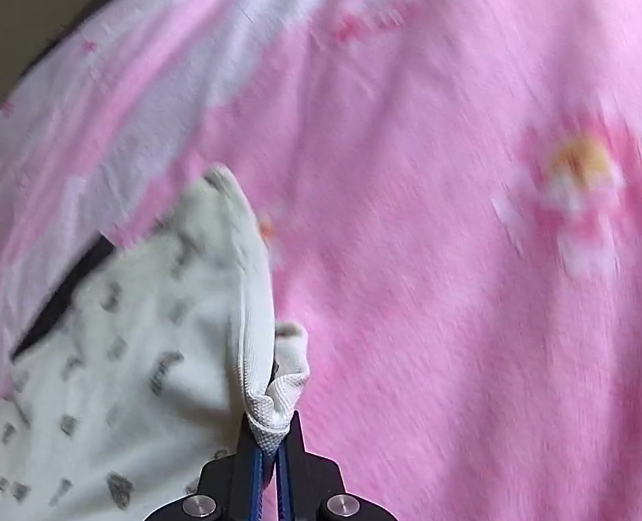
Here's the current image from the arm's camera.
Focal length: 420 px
> what is distance of the point at (273, 73) to the camera
Give it in meters.
0.294 metres.
> what is distance of the point at (477, 53) to the camera
Give it in meters.
0.185 metres.
> what is distance of the point at (317, 267) to the camera
Give it in meters.
0.187 metres.
